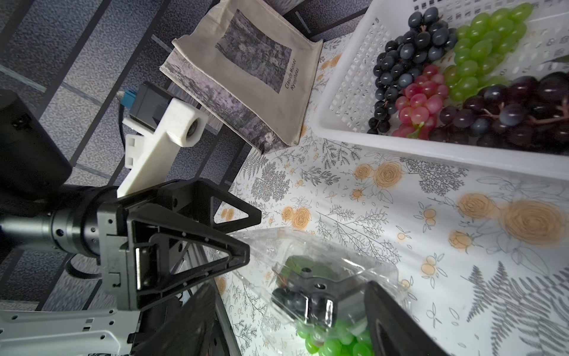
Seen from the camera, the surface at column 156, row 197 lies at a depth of 17.4 cm.
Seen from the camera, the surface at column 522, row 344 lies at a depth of 16.3 cm.
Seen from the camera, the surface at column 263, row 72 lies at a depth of 48.3 cm.
